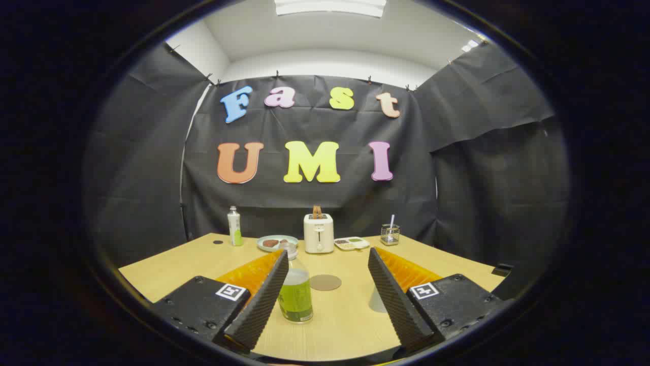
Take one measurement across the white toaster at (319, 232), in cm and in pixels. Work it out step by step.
True size ≈ 11.6 cm
Edge pixels: (304, 233), (333, 232)
Size in pixels = √((333 - 304)² + (233 - 232)²) = 29 px
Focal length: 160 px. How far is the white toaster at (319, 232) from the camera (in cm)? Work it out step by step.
Distance from the camera = focal length · true size / size in pixels = 160 · 11.6 / 29 = 64.0 cm
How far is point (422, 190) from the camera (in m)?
1.018
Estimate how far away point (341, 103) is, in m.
1.018
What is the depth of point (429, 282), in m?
0.065
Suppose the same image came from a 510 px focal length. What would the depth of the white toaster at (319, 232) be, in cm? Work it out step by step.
Distance from the camera = focal length · true size / size in pixels = 510 · 11.6 / 29 = 204.0 cm
